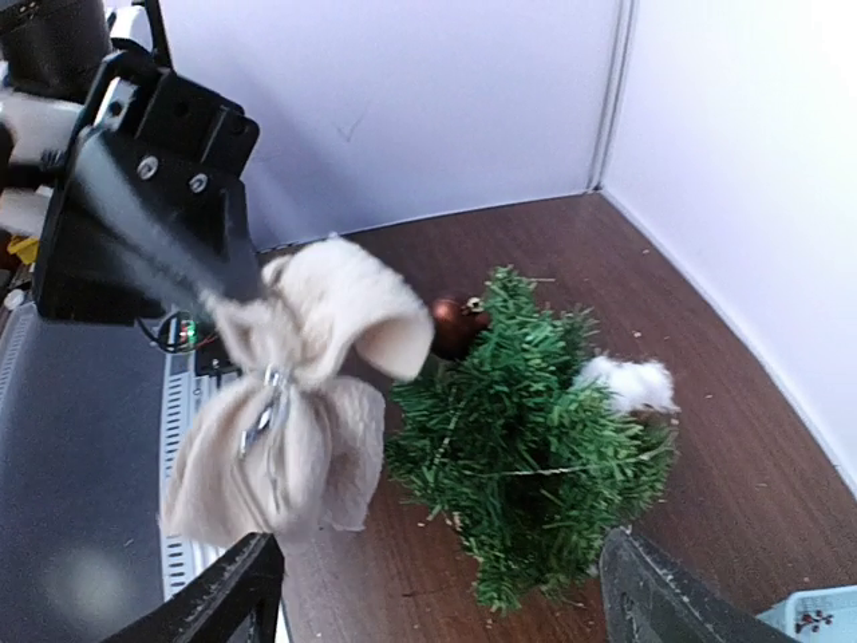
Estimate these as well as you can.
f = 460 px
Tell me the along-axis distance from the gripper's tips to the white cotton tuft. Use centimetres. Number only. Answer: 14
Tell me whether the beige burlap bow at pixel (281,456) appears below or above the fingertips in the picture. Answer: above
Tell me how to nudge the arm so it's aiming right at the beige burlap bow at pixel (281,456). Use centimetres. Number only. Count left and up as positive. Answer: (+4, +2)
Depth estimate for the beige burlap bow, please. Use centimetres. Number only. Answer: 9
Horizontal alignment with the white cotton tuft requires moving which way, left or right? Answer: right
